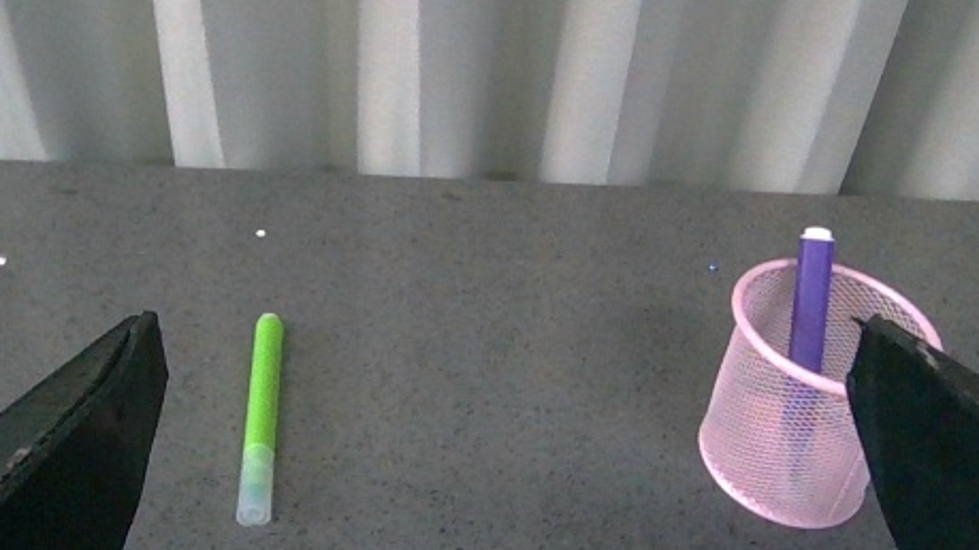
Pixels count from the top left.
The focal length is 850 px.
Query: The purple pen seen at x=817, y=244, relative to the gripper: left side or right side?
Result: Right
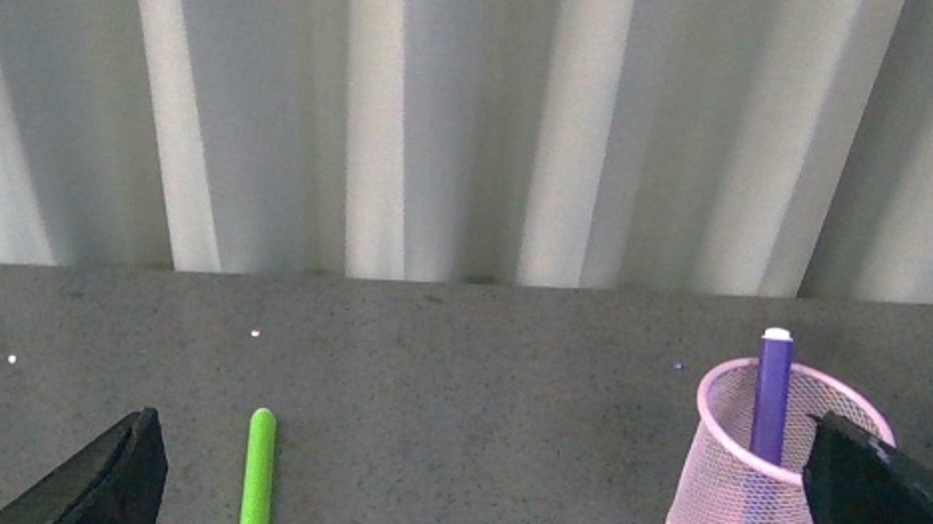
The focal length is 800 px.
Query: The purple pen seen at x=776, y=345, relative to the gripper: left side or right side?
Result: Right
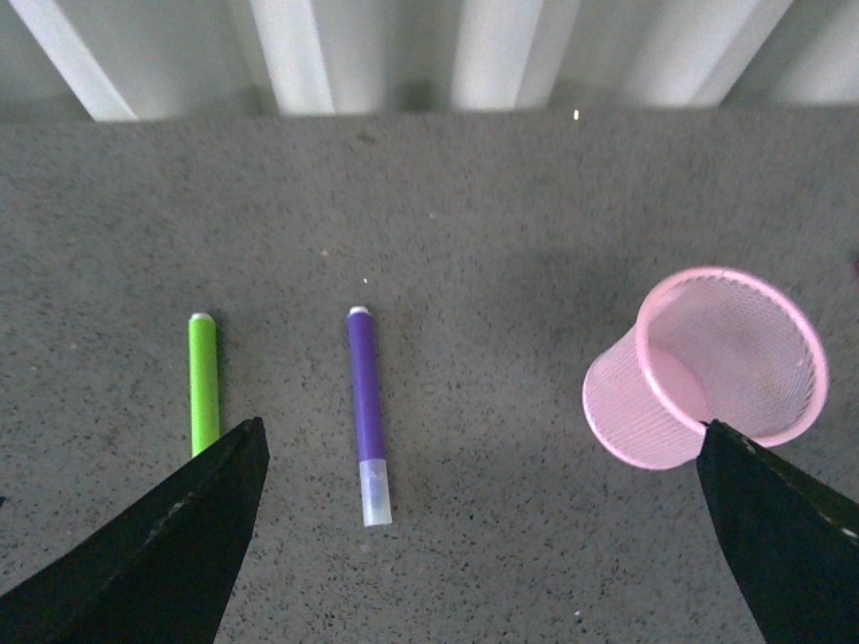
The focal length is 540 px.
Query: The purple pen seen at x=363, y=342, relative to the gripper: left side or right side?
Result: Left
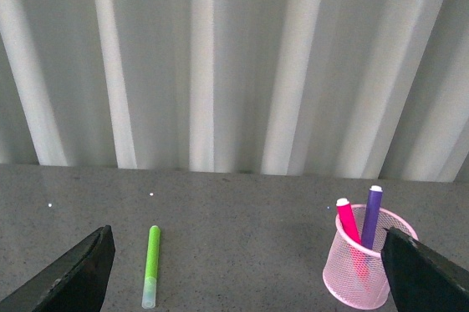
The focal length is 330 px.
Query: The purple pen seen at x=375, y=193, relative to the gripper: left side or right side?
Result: Right
